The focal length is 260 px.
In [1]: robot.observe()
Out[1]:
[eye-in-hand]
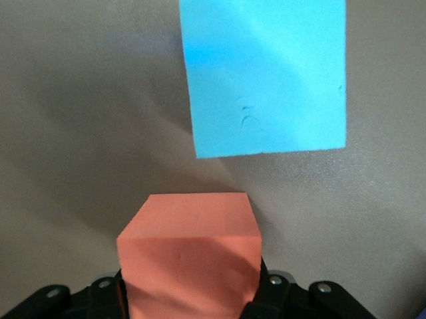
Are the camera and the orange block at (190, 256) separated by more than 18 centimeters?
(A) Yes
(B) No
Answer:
(B)
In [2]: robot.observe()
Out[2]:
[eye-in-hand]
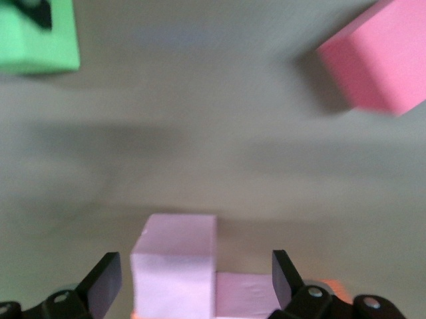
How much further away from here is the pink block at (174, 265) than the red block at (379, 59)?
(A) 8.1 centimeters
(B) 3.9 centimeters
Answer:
(B)
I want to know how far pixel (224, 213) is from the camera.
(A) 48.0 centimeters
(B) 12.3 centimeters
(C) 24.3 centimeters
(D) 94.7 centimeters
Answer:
(C)
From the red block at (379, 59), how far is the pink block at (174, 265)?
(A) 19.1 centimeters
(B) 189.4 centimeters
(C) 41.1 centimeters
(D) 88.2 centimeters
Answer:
(A)
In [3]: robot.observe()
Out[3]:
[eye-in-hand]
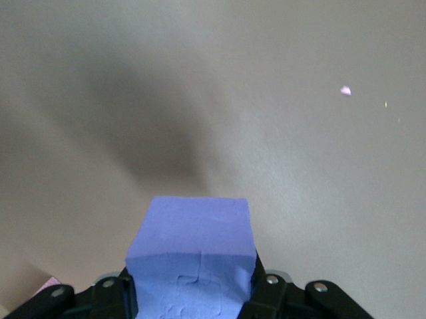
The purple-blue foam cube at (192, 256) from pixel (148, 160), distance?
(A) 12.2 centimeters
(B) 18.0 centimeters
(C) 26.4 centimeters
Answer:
(B)
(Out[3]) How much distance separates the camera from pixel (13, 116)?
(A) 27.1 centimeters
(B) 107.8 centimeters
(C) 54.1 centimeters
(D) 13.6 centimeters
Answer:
(A)
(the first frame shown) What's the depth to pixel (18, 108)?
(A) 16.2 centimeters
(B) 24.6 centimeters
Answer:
(A)
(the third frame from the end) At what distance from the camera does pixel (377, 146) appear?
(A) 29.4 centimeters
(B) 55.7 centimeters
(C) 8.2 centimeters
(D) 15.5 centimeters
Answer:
(D)
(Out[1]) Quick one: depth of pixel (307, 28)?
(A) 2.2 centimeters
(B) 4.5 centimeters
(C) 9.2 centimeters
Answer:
(C)
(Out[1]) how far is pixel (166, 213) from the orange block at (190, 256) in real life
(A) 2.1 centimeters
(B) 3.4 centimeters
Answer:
(B)
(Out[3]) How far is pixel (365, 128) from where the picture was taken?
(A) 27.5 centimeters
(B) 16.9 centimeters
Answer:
(A)
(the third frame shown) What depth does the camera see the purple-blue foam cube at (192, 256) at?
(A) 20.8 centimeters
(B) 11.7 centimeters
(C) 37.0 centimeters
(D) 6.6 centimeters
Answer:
(B)
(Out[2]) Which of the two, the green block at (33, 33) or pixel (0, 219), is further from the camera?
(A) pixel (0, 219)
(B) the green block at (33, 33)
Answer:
(A)
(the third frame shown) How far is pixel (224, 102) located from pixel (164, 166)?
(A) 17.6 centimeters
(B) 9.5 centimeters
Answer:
(B)
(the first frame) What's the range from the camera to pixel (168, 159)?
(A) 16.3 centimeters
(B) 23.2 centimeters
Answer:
(A)
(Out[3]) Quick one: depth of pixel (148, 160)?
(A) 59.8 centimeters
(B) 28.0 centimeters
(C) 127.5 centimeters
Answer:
(B)
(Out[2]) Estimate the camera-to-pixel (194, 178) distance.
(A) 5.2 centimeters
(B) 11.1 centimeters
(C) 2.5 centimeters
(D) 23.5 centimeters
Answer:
(D)
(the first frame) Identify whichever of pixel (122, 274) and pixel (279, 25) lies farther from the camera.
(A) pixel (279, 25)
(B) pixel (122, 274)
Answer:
(B)
